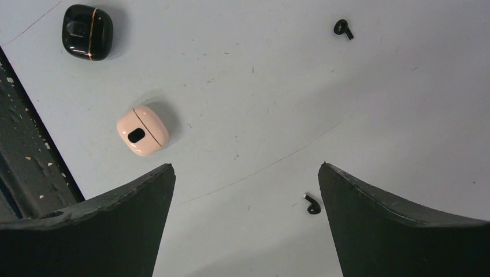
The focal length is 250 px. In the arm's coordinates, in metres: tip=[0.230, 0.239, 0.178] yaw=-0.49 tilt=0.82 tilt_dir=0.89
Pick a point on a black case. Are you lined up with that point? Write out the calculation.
Black case: at (87, 40)
Where the gripper would land, going straight down: (220, 142)
Error right in the image ~ -0.136 m
Error up in the image ~ 0.109 m
Image right, in the arm's axes = (cos(yaw), sin(yaw)) = (cos(-0.49), sin(-0.49)) = (0.882, -0.471)
Image up, in the arm's axes = (-sin(yaw), cos(yaw)) = (0.471, 0.882)
Move = error right * image right + error up * image up = -0.136 * (0.882, -0.471) + 0.109 * (0.471, 0.882) = (-0.069, 0.160) m
Goal = tip + move = (0.230, 0.239) + (-0.069, 0.160) = (0.161, 0.399) m
Distance to move = sqrt((-0.069)**2 + 0.160**2) = 0.174 m
Lined up (within 0.02 m)? 0.174 >= 0.02, so no
